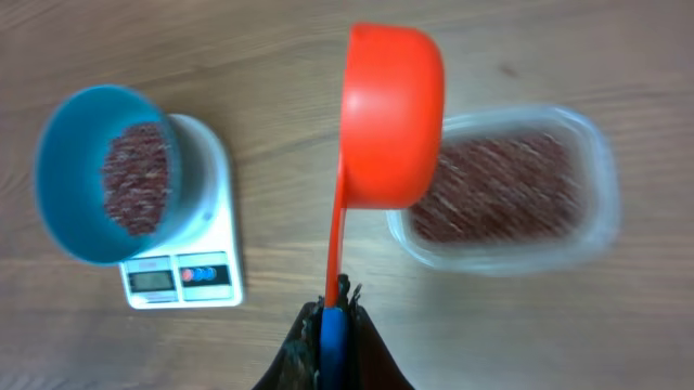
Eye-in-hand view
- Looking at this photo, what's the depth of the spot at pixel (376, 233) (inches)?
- about 14.1 in
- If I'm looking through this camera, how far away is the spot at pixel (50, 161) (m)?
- about 0.350 m
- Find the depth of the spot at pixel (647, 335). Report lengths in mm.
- about 297 mm
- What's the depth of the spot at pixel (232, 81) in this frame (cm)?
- about 40.4 cm
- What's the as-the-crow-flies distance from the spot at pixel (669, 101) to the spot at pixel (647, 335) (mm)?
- about 200 mm
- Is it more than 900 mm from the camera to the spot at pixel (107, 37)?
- nope
